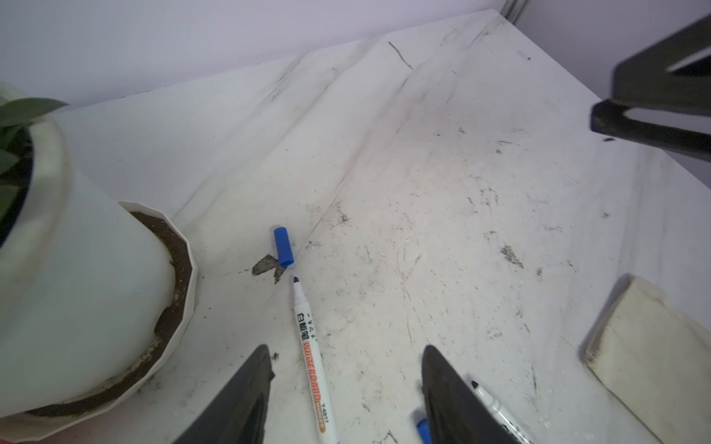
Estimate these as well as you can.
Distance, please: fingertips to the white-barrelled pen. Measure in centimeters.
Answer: 13.1 cm
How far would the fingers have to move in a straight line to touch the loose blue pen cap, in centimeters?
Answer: 15.6 cm
